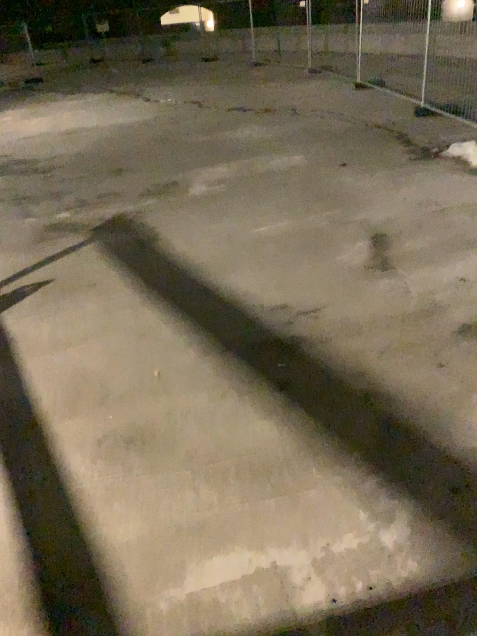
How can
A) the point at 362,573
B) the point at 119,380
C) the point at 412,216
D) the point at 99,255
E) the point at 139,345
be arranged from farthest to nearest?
1. the point at 412,216
2. the point at 99,255
3. the point at 139,345
4. the point at 119,380
5. the point at 362,573

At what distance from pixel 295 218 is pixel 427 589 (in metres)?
3.50

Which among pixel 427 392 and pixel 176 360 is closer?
pixel 427 392

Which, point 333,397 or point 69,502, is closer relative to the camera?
point 69,502

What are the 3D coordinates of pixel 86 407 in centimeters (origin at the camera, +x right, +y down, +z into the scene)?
(-80, 51, 282)

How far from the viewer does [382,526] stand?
6.87 feet

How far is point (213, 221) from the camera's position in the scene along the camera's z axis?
4.93 metres

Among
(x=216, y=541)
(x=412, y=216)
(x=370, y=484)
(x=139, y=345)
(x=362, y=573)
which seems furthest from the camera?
(x=412, y=216)

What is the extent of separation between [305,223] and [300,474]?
9.32ft

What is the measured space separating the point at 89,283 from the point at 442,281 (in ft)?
8.44

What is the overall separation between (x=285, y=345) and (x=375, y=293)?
2.82 feet

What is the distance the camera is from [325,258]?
13.4ft

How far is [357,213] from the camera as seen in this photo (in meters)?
4.85

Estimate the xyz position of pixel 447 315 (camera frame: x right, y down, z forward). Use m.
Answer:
(1.32, 0.03, 3.31)

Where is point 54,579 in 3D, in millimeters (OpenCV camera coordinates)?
(-694, 1017, 2002)

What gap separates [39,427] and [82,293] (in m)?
1.39

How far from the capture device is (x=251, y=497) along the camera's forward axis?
89.0 inches

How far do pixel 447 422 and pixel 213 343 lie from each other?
4.57 feet

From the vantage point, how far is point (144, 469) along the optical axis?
7.99ft

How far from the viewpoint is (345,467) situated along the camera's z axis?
236 cm

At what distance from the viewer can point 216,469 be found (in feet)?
7.89

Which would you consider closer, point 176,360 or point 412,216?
point 176,360

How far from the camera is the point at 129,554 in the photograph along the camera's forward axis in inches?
81.2
